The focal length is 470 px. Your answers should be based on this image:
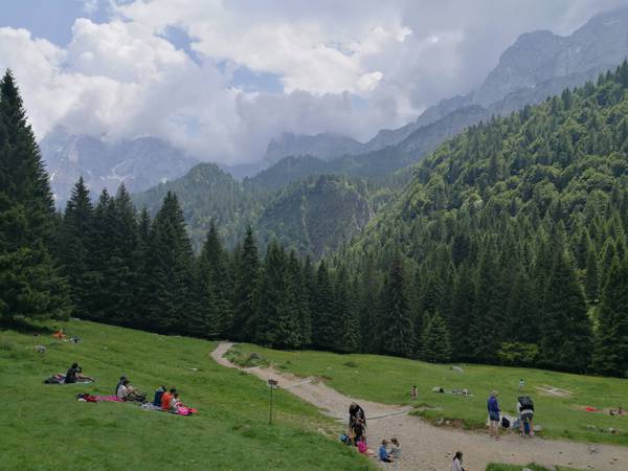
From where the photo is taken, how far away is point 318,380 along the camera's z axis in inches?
1961

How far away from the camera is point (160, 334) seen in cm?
7862

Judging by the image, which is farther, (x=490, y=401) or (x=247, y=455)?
(x=490, y=401)

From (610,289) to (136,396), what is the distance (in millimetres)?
75970

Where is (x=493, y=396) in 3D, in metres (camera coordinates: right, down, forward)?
(10.43, 9.34, 27.14)

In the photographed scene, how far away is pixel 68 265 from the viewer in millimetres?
74125

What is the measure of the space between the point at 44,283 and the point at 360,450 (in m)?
37.9

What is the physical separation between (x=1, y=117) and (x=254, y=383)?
39631 mm

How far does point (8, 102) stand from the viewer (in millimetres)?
51000

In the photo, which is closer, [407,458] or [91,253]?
[407,458]

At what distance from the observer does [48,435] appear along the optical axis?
18.7 m

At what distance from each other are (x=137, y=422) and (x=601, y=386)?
2173 inches

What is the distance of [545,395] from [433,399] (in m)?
17.9

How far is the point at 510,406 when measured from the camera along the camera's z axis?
3819cm

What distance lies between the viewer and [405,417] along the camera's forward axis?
113 feet

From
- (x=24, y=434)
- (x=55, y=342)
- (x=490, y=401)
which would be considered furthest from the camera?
(x=55, y=342)

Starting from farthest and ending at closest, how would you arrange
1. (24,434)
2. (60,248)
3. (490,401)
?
(60,248), (490,401), (24,434)

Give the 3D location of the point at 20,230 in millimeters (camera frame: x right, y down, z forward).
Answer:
(-29786, -478, 47375)

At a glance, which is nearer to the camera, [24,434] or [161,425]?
[24,434]

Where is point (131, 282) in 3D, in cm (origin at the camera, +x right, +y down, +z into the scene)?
(-3117, 795, 7969)

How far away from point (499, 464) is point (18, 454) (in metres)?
19.9

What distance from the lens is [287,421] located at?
29.9m

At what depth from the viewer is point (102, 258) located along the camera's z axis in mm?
78750
